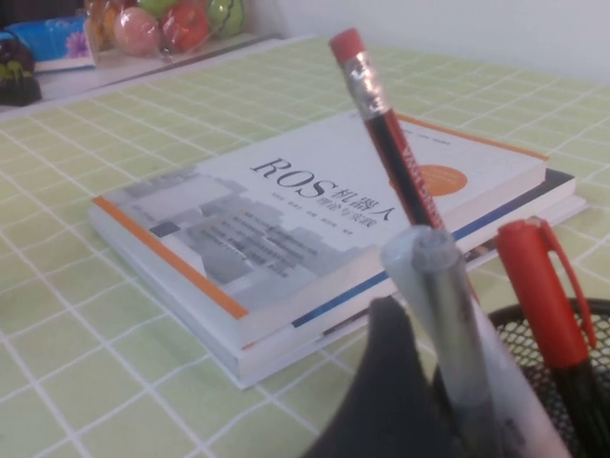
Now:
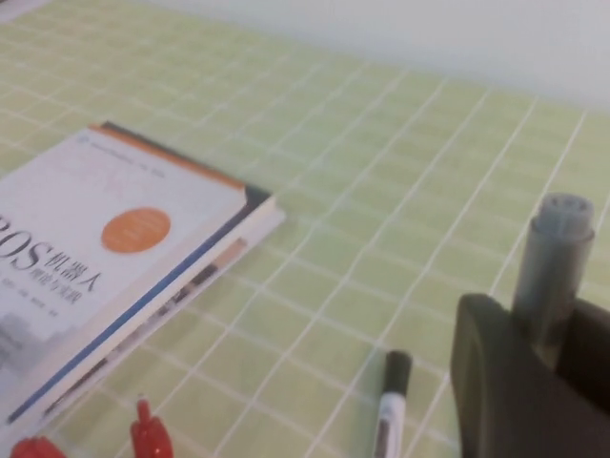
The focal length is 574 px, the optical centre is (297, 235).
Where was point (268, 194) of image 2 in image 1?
[570, 176]
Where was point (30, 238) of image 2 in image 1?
[312, 176]
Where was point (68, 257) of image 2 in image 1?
[355, 193]
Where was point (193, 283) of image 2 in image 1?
[484, 247]
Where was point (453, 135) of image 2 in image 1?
out of view
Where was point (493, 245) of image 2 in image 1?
out of view
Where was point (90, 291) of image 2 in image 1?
[385, 220]
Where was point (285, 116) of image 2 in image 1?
[561, 127]
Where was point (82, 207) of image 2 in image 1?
[364, 159]
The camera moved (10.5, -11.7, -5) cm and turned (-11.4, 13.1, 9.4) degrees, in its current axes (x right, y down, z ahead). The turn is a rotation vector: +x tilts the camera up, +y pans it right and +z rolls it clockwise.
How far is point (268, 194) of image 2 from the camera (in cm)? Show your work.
In image 1: (570, 176)
Lens distortion: small
Without the rotation = (570, 176) rotated by (11.4, -13.1, -9.4) degrees = (410, 33)
Disparity in y = 33 - 194 = -161 px
Pixels from centre = 33 - 235 = -202 px
Depth = (focal length * move down - pixels from centre * move ahead) / disparity = (574 * (-11.7) - (-202) * (-5)) / (-161) = (-6715.8 - 1010) / (-161) = -7725.8 / (-161) = 48.0 cm
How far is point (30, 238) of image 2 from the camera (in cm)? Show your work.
In image 1: (312, 176)
Lens distortion: small
Without the rotation = (312, 176) rotated by (11.4, -13.1, -9.4) degrees = (157, 63)
Disparity in y = 63 - 238 = -175 px
Pixels from centre = 63 - 235 = -172 px
Depth = (focal length * move down - pixels from centre * move ahead) / disparity = (574 * (-11.7) - (-172) * (-5)) / (-175) = (-6715.8 - 860) / (-175) = -7575.8 / (-175) = 43.3 cm
